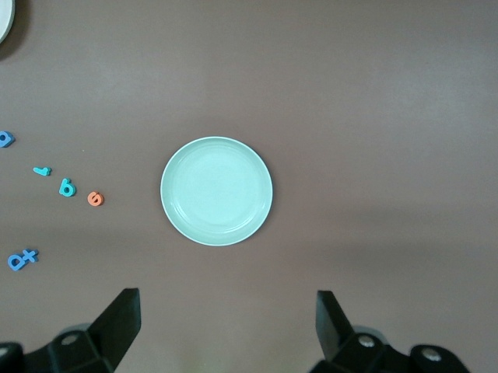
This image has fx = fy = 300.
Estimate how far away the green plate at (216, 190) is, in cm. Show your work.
Physical size ≈ 19.8 cm
Edge pixels: (160, 191), (271, 191)
Apparent size = 271 - 160 = 111 px
Depth = focal length * physical size / apparent size = 300 * 19.8 / 111 = 53.5 cm
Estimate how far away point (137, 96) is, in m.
0.53
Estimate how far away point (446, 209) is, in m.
0.55
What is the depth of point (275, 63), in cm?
51.5
